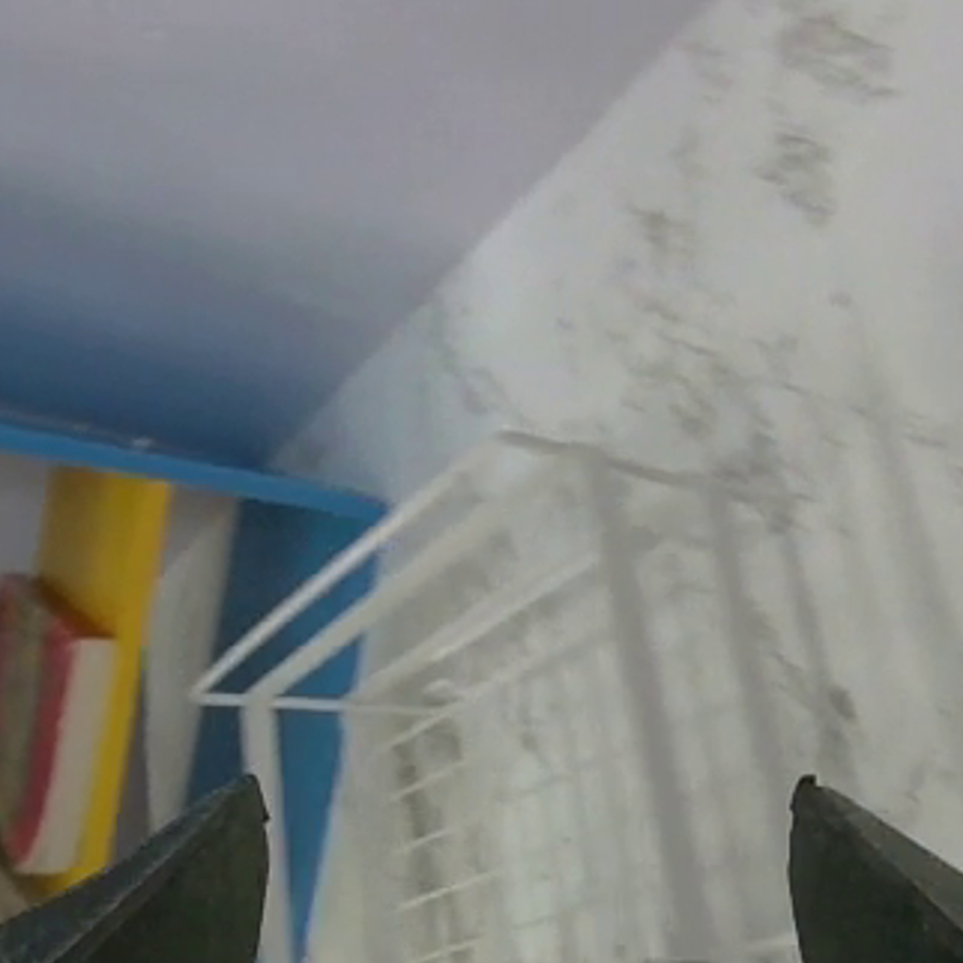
Check: the dish rack located at x=584, y=707 lies to the left of the end effector?
=> no
How much reach is still needed along the approach axis to get level with the dish rack located at x=584, y=707?
=> approximately 0.243 metres
